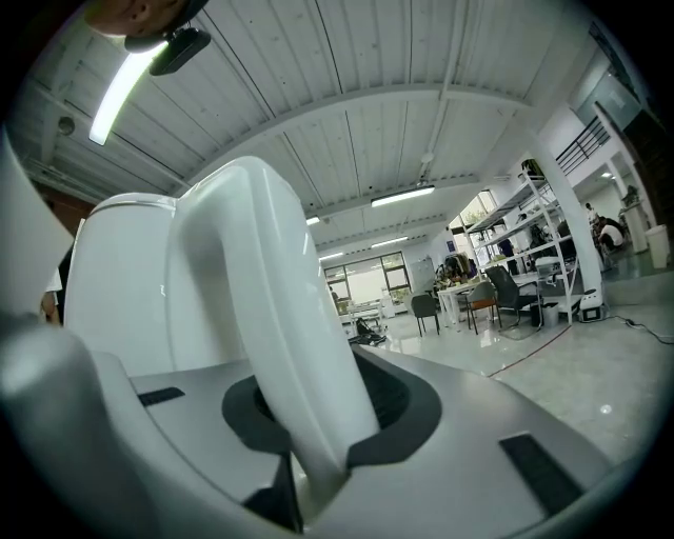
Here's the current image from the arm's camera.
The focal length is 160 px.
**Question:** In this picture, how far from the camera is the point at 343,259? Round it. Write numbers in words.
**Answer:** five hundred seventy centimetres

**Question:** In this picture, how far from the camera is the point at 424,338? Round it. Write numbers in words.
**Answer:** two hundred seventy centimetres

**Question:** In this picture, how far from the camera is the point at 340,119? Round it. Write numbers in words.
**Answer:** one hundred fifty-one centimetres

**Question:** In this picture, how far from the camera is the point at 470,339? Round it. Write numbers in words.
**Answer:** one hundred ninety-four centimetres

